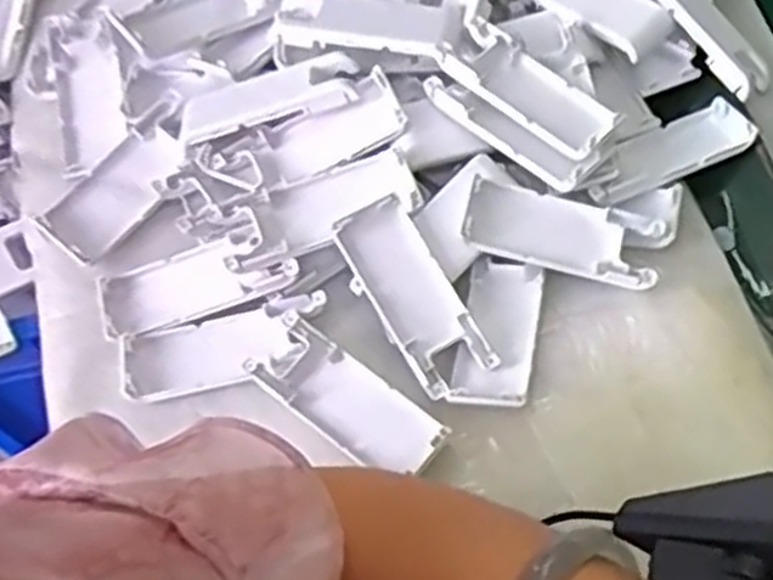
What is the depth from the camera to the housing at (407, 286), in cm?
47.6
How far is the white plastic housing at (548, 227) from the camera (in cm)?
49.3
